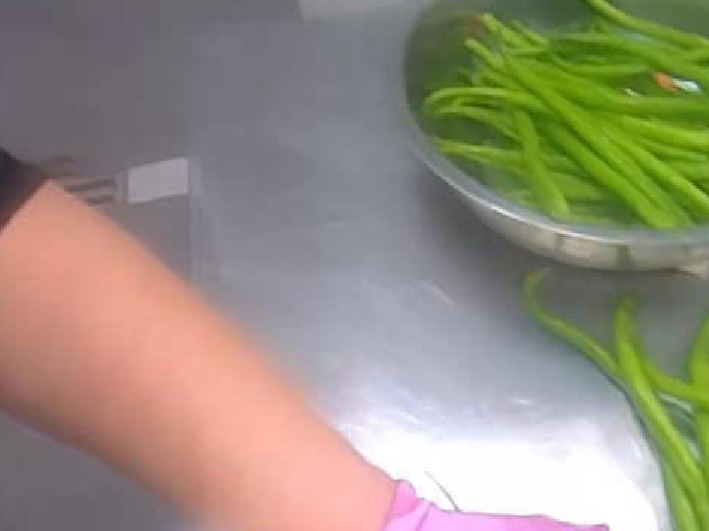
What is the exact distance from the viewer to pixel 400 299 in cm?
68.8

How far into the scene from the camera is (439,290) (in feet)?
2.244

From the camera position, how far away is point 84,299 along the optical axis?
1.022 feet

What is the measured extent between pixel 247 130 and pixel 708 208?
0.426 metres

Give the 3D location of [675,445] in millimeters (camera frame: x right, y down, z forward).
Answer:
(213, 120, 550)

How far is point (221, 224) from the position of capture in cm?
75.1

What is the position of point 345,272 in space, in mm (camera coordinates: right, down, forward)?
(-7, 5, 718)

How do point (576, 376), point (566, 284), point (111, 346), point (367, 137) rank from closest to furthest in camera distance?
1. point (111, 346)
2. point (576, 376)
3. point (566, 284)
4. point (367, 137)

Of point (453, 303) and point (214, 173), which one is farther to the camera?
point (214, 173)

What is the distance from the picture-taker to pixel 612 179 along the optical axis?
61.8 centimetres

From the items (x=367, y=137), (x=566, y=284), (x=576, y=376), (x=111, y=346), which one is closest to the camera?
(x=111, y=346)

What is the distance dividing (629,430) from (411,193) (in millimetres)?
275

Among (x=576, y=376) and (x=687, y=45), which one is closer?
(x=576, y=376)

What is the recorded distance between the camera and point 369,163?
0.762 meters

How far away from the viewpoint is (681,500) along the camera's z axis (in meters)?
0.543

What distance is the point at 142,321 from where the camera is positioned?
313 millimetres

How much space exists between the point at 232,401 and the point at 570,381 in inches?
14.37

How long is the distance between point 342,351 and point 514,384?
138 millimetres

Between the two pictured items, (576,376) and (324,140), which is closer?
(576,376)

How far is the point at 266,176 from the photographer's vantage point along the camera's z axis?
2.547 ft

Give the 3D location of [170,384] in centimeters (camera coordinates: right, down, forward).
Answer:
(-6.4, 4.1, 30.8)

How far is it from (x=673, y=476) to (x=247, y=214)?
41.3 cm

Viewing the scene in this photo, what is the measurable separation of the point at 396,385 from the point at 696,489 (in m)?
0.223
